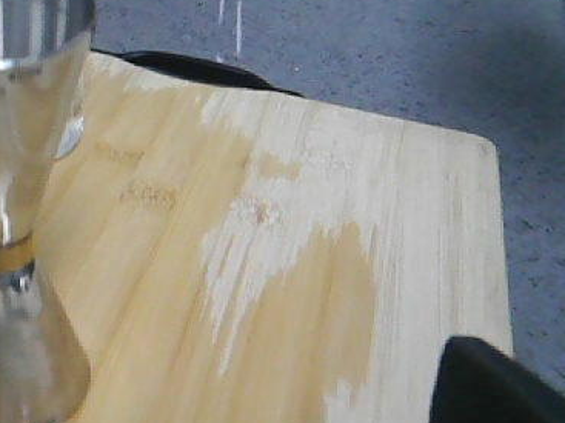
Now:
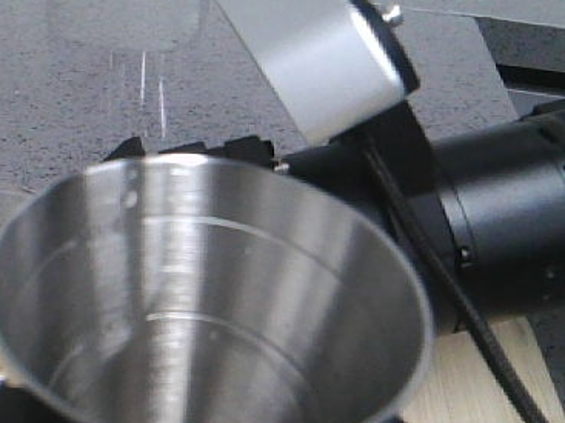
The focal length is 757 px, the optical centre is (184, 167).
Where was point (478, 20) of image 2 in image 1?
out of view
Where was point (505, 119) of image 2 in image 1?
[545, 2]
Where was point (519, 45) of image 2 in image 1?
out of view
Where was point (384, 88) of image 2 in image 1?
moved
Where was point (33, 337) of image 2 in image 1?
on the gripper
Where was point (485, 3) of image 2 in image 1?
out of view
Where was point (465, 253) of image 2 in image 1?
moved
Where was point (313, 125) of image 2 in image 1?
moved
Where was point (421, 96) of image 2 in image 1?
out of view
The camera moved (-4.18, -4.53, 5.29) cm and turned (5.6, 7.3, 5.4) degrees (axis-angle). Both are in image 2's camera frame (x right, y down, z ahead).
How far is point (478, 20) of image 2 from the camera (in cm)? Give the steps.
Same point in image 1: out of view, so can't triangulate
Depth ≈ 64.9 cm
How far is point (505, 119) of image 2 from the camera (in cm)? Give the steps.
Same point in image 1: (545, 2)
Lens distortion: small
With the camera's turn undone = (545, 2) rotated by (-5.6, -7.3, -5.4) degrees = (415, 58)
Shift in x = 415 − 505 = -90 px
Pixels from centre = 415 − 184 = 231 px
Depth = (focal length × move right − pixels from centre × move ahead) ÷ shift = (757 × (-4.18) − 231 × 5.29) ÷ (-90) = (-3164.26 − 1221.99) ÷ (-90) = -4386.25 ÷ (-90) = 48.7 cm
